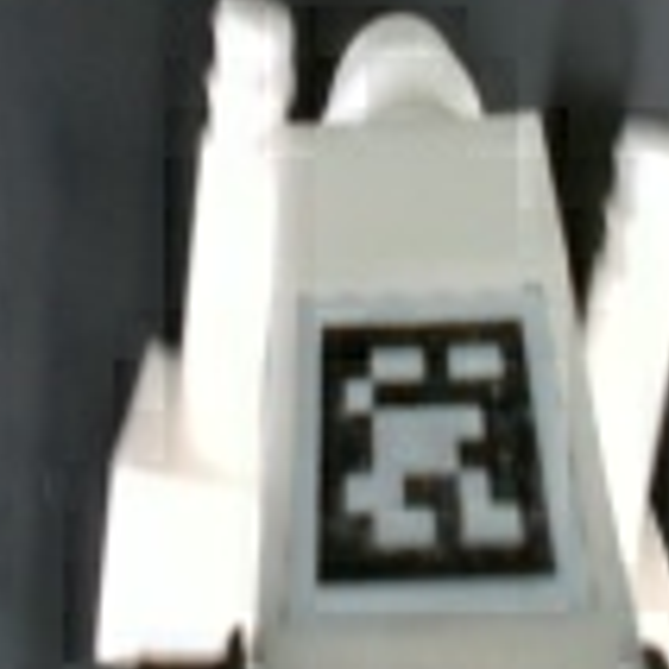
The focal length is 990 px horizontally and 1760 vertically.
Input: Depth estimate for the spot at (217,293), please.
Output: 6.9 inches
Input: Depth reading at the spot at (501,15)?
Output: 7.1 inches
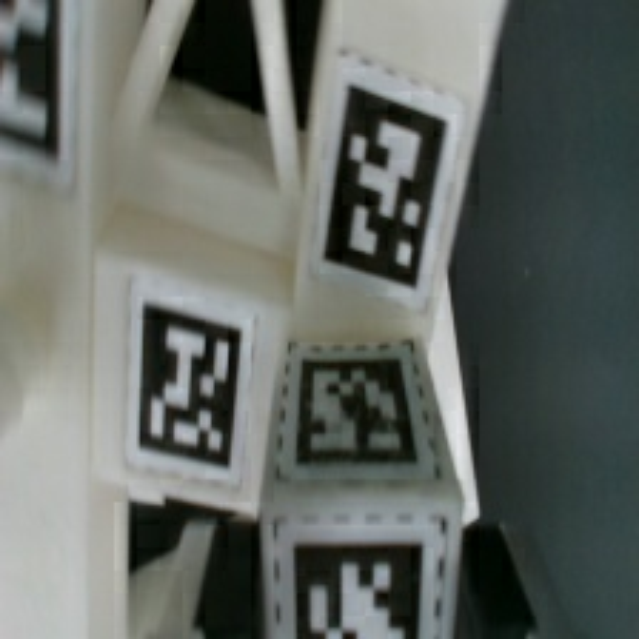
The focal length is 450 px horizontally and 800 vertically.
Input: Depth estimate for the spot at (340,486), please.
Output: 2.7 inches
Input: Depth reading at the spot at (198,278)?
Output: 3.9 inches
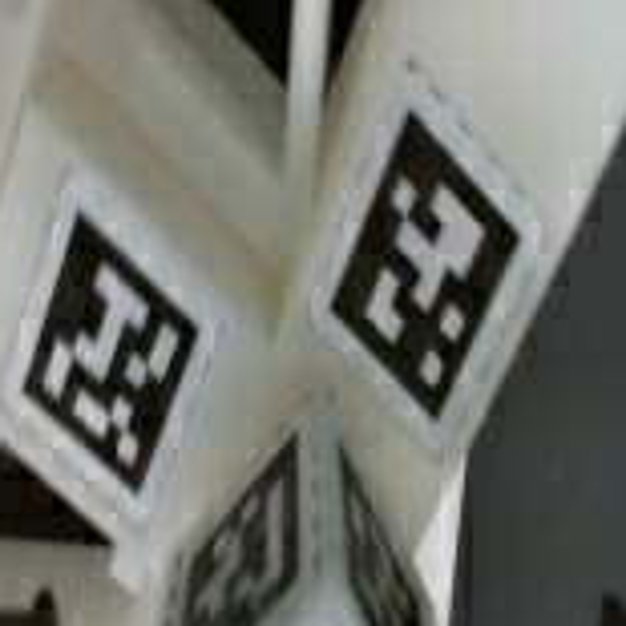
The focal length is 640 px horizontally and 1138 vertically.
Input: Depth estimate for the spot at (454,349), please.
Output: 4.1 inches
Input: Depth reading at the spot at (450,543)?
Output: 7.7 inches
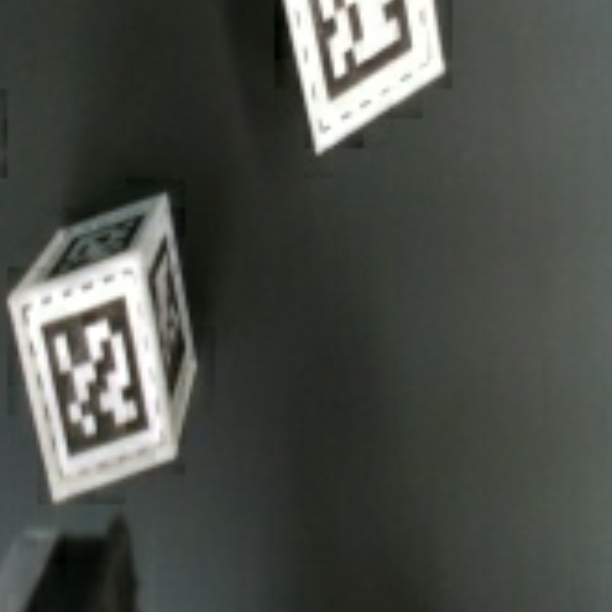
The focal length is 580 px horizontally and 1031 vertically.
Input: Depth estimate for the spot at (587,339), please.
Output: 6.9 inches
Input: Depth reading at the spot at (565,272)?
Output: 6.7 inches
